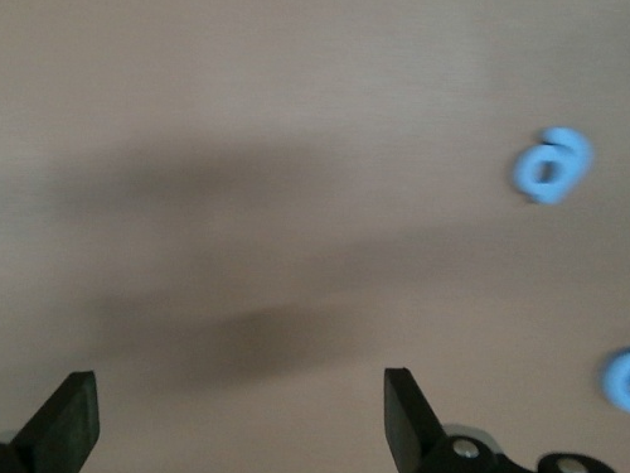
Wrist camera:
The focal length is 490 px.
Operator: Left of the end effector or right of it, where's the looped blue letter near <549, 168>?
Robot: Right for the looped blue letter near <549, 168>.
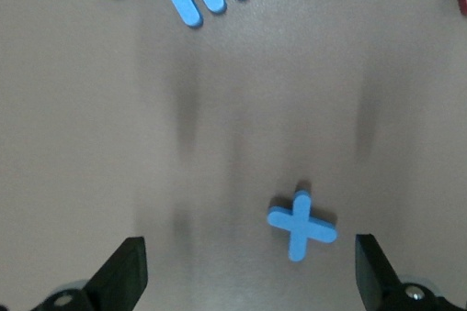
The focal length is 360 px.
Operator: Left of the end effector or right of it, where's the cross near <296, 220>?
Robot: Right for the cross near <296, 220>.
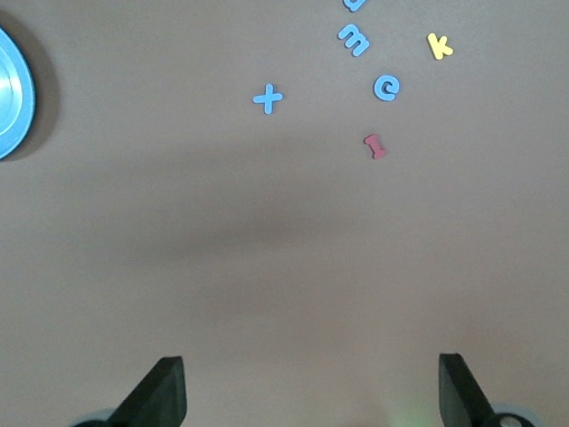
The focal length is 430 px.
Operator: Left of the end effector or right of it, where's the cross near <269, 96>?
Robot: Left for the cross near <269, 96>.
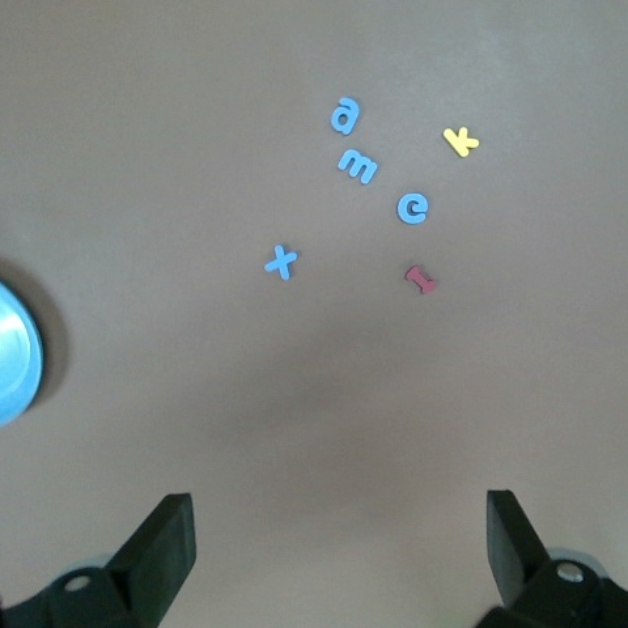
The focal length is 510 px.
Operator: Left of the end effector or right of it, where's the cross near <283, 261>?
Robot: Left for the cross near <283, 261>.
